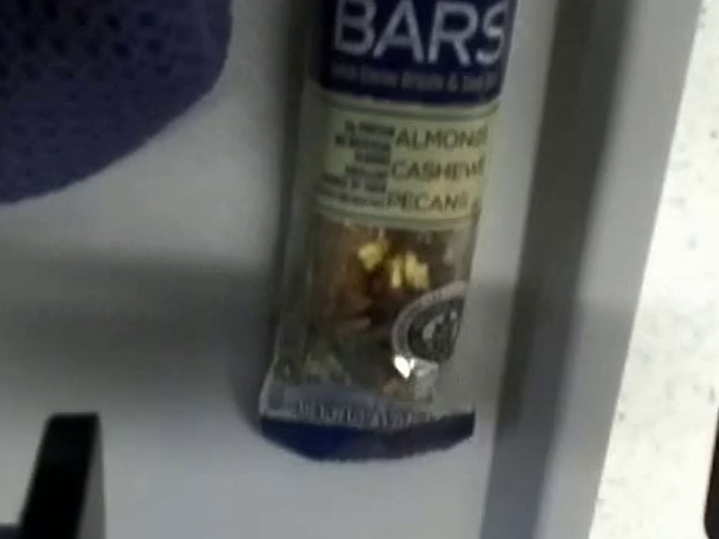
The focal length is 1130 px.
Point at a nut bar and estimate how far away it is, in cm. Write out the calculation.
Pixel: (402, 144)
Opposite edges: (312, 88), (498, 112)
Span in the image = sqrt((498 - 312)**2 + (112 - 88)**2) = 188 px
True span ~ 3.3 cm
Distance = focal length * true span / span in the image = 1130 * 3.3 / 188 = 19.8 cm
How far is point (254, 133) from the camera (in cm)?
22.2
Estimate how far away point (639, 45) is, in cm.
19.3
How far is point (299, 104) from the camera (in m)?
0.218
